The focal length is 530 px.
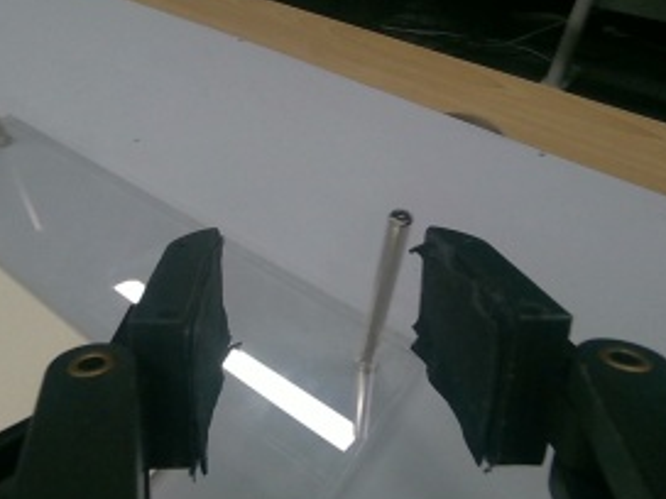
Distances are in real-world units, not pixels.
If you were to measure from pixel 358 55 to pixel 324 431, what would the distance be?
285mm

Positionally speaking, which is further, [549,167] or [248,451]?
[549,167]

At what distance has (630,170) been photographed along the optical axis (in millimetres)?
306

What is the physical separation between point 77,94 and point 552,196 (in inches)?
10.26

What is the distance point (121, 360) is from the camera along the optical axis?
2.66 inches

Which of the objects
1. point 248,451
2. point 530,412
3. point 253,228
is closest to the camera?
point 530,412

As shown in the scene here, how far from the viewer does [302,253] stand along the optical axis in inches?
8.77

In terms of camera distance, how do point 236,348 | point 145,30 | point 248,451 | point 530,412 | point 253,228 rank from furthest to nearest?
point 145,30 → point 253,228 → point 236,348 → point 248,451 → point 530,412

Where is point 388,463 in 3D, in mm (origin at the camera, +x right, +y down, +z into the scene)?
(16, 65, 167)

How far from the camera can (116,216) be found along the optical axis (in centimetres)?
22.9

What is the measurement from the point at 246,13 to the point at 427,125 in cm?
21.2

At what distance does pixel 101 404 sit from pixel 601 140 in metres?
0.33

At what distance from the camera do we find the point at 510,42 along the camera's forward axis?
67.07 inches

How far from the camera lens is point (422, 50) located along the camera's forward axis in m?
0.39

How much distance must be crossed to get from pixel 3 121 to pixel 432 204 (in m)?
0.23

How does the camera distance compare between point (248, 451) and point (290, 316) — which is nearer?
point (248, 451)

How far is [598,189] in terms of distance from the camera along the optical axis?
0.26m

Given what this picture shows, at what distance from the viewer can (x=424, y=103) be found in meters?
0.34

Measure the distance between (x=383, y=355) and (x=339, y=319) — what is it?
2.1 cm

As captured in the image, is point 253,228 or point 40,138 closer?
point 253,228

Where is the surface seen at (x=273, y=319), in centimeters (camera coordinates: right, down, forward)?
(-2.3, 2.6, 19.9)

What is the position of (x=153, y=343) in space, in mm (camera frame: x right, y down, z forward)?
(-25, 13, 71)

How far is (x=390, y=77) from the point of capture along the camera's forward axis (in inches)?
14.12
